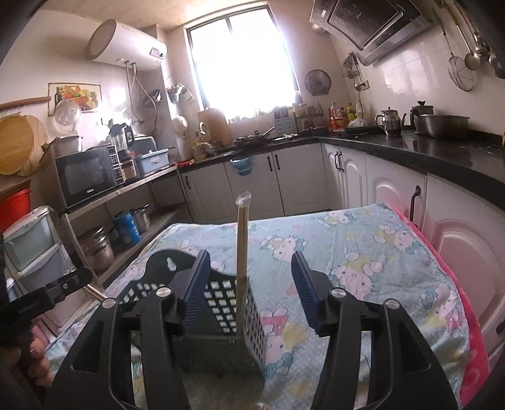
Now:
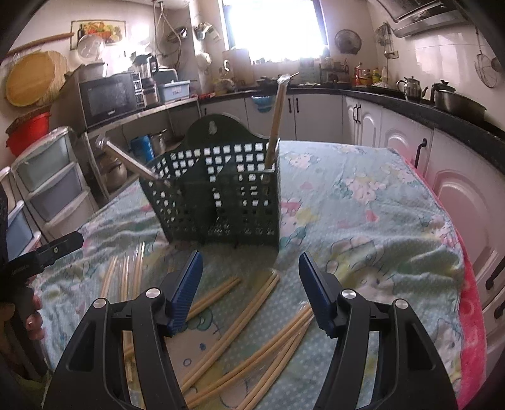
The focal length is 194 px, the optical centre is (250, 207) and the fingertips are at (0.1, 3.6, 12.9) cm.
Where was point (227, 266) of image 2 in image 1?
[214, 398]
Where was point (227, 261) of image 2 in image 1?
[213, 392]
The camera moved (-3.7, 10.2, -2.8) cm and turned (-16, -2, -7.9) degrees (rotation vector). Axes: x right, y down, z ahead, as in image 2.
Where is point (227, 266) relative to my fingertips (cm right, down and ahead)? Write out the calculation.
In image 1: (214, 398)
Lens distortion: too large to triangulate
Depth by eye ≈ 22.9 cm
Right of the camera ≈ -2.9 cm
Down from the camera ≈ 7.2 cm
Offset = (right, down, depth) − fingertips = (-2.9, 7.2, 22.9) − (0.1, 3.6, 12.9) = (-3.0, 3.6, 10.0) cm
Between the fingers? no
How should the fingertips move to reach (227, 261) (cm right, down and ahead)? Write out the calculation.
In image 1: (213, 392)
Lens distortion: too large to triangulate
Depth by eye ≈ 23.5 cm
Right of the camera ≈ -2.9 cm
Down from the camera ≈ 6.7 cm
Offset = (right, down, depth) − fingertips = (-2.9, 6.7, 23.5) − (0.1, 3.6, 12.9) = (-3.0, 3.1, 10.6) cm
Between the fingers? no
